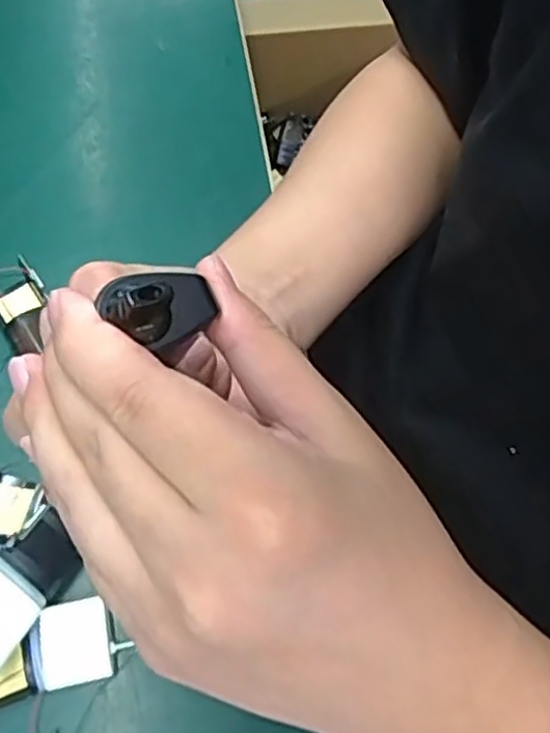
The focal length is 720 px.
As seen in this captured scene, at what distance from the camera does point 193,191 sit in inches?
19.69

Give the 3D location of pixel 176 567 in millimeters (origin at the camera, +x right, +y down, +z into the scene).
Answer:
(-24, 45, 182)

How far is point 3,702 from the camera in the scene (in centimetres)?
39.3

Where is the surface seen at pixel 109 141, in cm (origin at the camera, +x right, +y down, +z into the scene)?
(-12.3, -16.8, 50.1)

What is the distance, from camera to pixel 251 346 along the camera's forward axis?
0.221 metres

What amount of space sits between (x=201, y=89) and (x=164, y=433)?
409 mm

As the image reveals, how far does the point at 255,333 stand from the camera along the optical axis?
8.72 inches

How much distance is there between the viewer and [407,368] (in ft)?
1.377

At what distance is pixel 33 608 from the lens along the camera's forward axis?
1.285 feet

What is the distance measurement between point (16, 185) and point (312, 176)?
0.762ft

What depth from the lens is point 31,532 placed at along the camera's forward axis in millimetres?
396

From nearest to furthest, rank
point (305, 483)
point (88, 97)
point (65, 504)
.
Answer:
point (305, 483), point (65, 504), point (88, 97)

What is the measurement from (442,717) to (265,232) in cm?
22.2

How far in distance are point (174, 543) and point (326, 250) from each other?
0.703ft

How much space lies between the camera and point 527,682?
0.218 meters

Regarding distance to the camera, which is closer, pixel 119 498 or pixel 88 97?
pixel 119 498

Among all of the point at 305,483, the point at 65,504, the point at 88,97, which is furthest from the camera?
the point at 88,97

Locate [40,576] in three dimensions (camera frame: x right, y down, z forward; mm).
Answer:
(-123, 104, 392)

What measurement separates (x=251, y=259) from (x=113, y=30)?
0.315 m

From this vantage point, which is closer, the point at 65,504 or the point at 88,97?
the point at 65,504

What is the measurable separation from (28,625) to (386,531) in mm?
259

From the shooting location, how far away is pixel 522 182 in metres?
0.284
